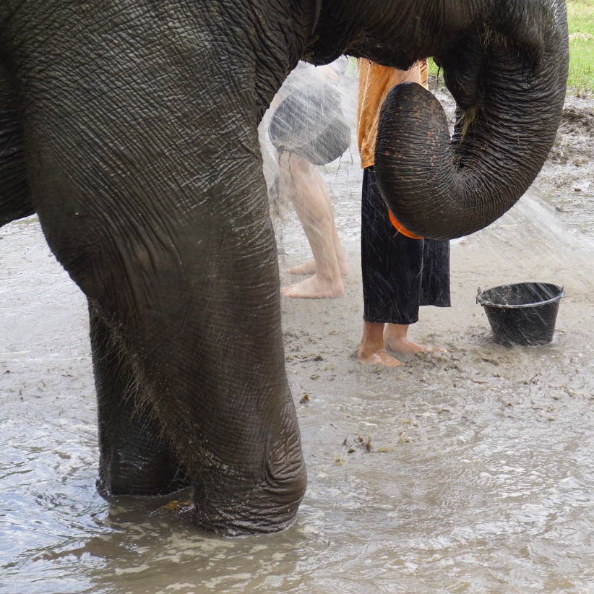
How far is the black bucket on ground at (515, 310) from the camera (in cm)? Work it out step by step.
Endpoints: (477, 295), (563, 295)
Physical span ≈ 30.0 cm
Span in the image = 563 - 477 = 86 px
Focal length ≈ 1400 px
Distance = focal length * physical span / span in the image = 1400 * 30.0 / 86 = 488.4 cm
